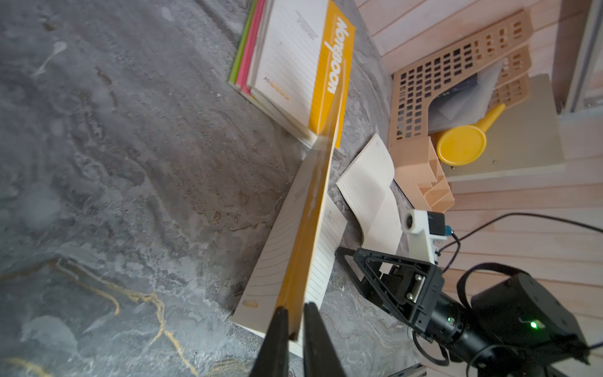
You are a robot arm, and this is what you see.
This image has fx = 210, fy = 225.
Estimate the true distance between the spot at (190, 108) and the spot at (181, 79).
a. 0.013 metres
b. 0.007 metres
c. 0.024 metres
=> c
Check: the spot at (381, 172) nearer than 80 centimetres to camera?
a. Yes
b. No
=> a
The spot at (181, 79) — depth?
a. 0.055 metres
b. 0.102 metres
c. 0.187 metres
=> c
